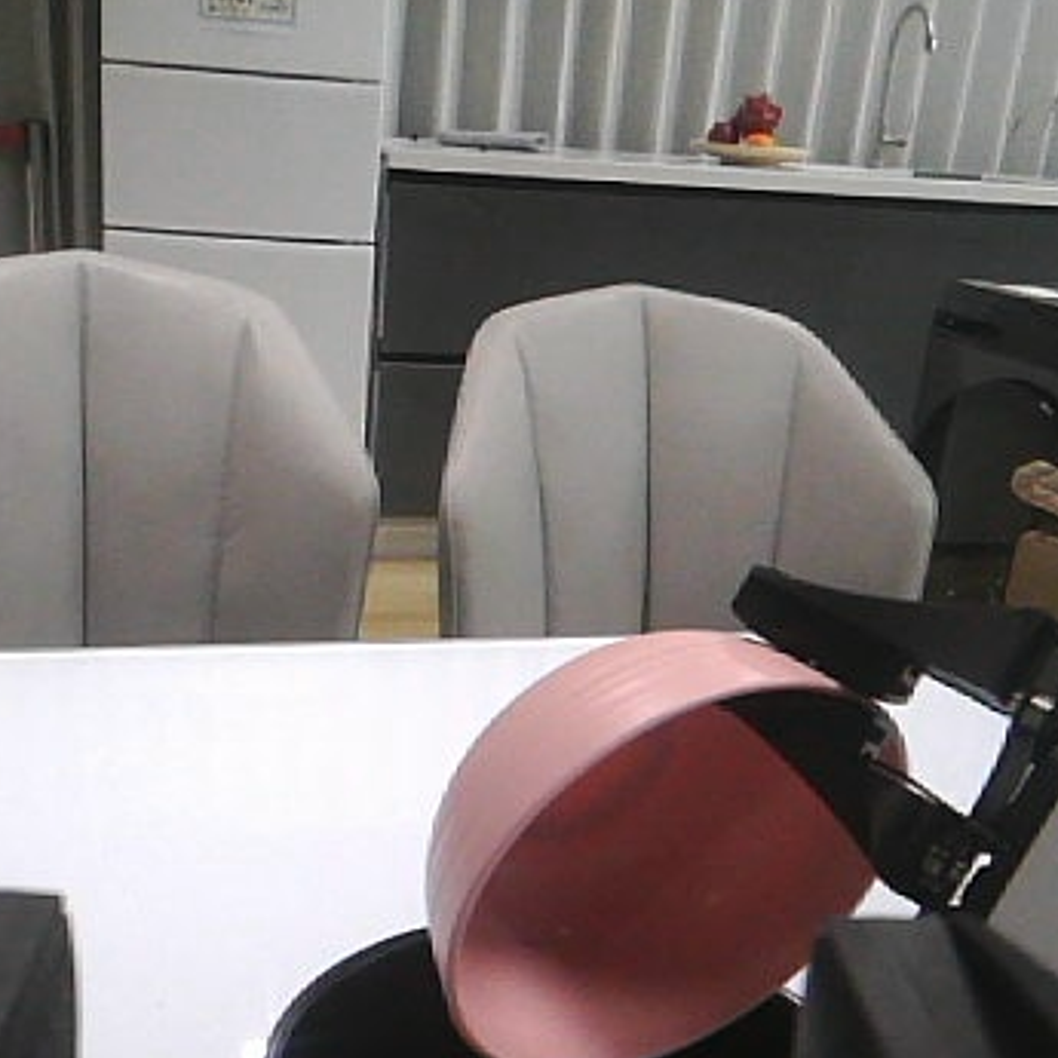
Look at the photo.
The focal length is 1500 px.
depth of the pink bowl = 0.419 metres
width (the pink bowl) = 0.125 metres
